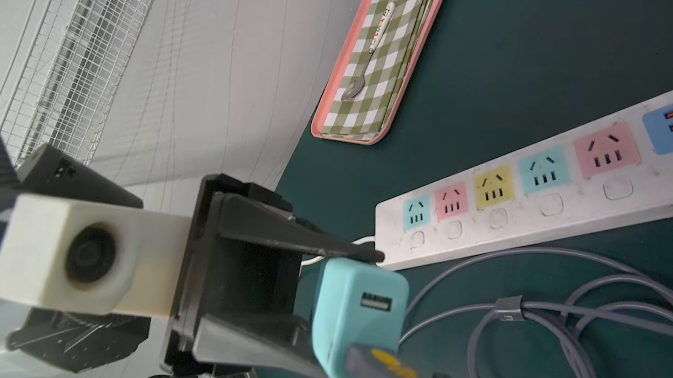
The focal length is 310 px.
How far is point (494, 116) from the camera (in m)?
0.354
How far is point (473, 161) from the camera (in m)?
0.355
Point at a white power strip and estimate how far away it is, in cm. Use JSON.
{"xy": [667, 159], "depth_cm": 21.4}
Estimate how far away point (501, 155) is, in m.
0.334
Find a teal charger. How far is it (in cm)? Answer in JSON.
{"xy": [362, 293], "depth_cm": 11.2}
